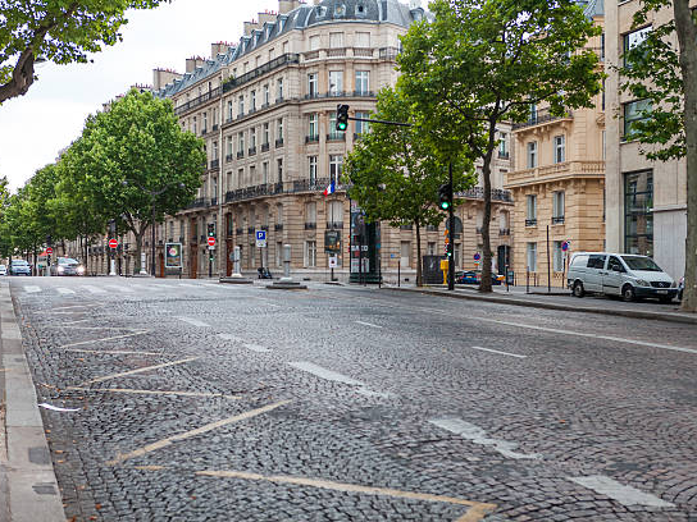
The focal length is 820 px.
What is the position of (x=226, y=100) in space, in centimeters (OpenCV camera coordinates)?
(-1090, -1432, 7285)

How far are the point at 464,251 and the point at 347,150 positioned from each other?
12289 mm

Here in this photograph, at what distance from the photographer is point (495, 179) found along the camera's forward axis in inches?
2654

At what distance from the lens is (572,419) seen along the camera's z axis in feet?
18.6

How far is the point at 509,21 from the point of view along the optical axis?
91.5ft

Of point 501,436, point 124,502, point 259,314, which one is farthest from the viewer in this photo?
point 259,314

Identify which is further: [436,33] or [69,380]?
[436,33]

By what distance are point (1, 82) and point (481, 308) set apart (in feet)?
51.2

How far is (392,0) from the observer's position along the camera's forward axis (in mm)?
63185

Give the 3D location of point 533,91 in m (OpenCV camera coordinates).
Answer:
(6.45, -5.91, 28.58)

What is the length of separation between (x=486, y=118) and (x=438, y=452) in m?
26.8

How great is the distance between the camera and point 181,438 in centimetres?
514

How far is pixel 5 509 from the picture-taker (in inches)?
137

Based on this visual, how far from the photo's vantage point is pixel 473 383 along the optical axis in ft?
23.9

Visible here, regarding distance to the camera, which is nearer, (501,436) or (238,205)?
(501,436)

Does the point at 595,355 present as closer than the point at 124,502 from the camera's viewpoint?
No

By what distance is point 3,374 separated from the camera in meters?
7.31

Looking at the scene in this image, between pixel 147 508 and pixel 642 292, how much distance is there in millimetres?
25492

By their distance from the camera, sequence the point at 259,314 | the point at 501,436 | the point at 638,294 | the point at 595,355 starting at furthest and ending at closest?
the point at 638,294 → the point at 259,314 → the point at 595,355 → the point at 501,436

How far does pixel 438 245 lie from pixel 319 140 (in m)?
12.1

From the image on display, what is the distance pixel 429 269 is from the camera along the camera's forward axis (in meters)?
44.7

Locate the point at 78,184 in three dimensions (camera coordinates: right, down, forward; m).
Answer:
(-21.12, -5.97, 63.96)

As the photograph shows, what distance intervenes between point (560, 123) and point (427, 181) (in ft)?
34.6
